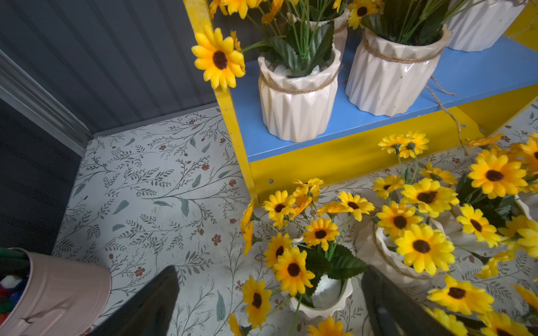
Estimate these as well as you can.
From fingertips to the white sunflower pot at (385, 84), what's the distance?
approx 23.1 cm
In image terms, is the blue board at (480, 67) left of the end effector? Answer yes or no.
No.
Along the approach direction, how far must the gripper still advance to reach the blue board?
Something like 26.5 cm.
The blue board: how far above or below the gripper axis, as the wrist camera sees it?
Estimate: 8.7 cm up.
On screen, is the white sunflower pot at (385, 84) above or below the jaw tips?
The white sunflower pot at (385, 84) appears above the jaw tips in the frame.
